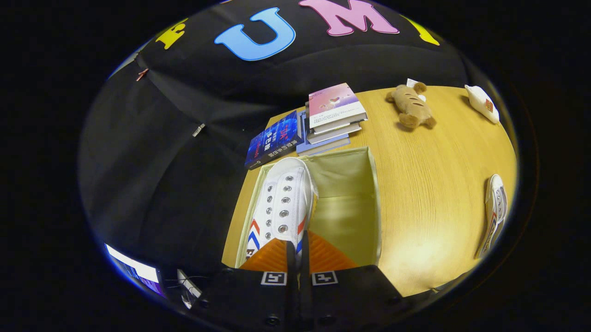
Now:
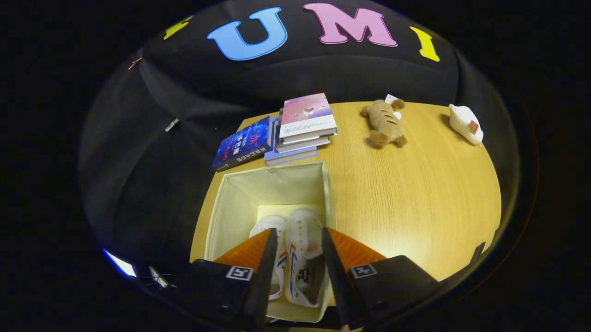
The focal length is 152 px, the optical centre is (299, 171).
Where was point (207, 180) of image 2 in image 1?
[239, 180]
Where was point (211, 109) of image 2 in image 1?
[236, 111]
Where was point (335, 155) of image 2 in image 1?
[368, 141]
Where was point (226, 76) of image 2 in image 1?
[245, 77]
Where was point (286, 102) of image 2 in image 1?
[310, 95]
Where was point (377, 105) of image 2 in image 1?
[401, 89]
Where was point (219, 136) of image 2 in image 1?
[247, 136]
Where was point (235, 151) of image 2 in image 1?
[266, 147]
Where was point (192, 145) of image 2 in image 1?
[221, 148]
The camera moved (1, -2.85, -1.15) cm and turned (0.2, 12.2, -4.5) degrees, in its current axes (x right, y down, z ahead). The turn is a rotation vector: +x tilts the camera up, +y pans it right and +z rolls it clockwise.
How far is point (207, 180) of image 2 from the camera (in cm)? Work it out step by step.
In image 1: (239, 180)
Lens distortion: too large to triangulate
Depth ≈ 84.7 cm
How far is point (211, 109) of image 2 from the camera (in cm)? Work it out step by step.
In image 1: (236, 111)
Lens distortion: too large to triangulate
Depth ≈ 67.1 cm
